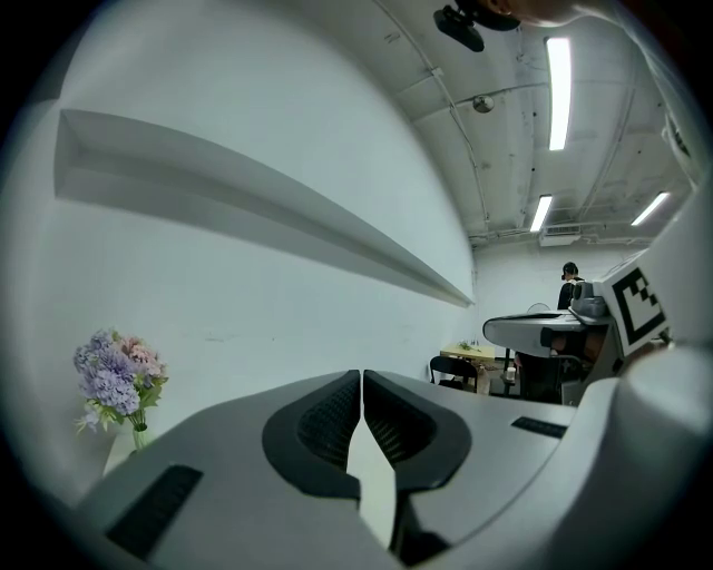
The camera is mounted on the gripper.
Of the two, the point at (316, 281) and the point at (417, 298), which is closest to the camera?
point at (316, 281)
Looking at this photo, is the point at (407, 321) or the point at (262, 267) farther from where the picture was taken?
point at (407, 321)
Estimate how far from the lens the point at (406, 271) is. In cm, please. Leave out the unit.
117
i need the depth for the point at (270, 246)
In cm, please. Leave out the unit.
49
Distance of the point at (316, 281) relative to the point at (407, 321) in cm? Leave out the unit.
77
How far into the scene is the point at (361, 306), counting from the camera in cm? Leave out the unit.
80
